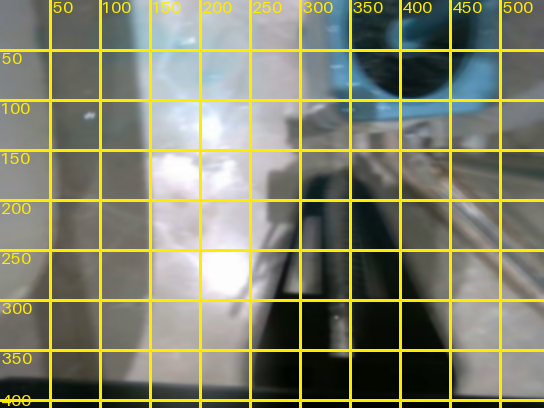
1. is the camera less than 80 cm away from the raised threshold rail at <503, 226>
Yes.
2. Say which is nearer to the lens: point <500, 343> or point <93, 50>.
Point <93, 50>.
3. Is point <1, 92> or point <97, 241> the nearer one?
Point <1, 92>.
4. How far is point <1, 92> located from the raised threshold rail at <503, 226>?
49.7 cm.
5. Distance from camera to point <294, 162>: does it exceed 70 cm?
No.
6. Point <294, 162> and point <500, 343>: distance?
36.0 cm.
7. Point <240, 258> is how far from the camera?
40.2 cm.
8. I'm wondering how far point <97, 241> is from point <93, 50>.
18.9 cm.
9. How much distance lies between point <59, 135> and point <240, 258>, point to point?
21.9 cm.
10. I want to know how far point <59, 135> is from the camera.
37.2 cm.
